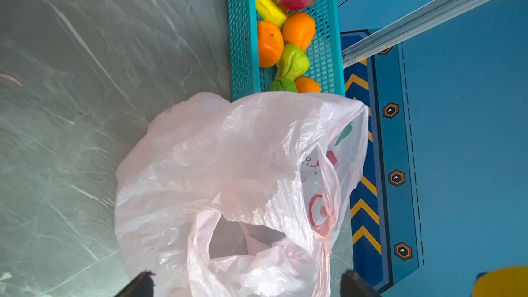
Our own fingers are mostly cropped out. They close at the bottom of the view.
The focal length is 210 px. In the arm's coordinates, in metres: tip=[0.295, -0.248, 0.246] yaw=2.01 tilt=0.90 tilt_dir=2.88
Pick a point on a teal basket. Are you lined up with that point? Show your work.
Teal basket: at (252, 78)
Going straight down, the gripper lands at: (165, 247)
Offset right in the image ≈ 0.108 m
Offset up in the image ≈ 0.195 m
Image right, in the arm's axes = (cos(yaw), sin(yaw)) = (cos(2.01), sin(2.01)) = (-0.425, 0.905)
Image up, in the arm's axes = (-sin(yaw), cos(yaw)) = (-0.905, -0.425)
Move = offset right · image right + offset up · image up = 0.108 · (-0.425, 0.905) + 0.195 · (-0.905, -0.425) = (-0.222, 0.015) m
New position = tip + move = (0.295, -0.248) + (-0.222, 0.015) = (0.073, -0.233) m
Distance to move = √((-0.222)² + 0.015²) = 0.223 m
Lined up (within 0.02 m)? 0.223 ≥ 0.02, so no
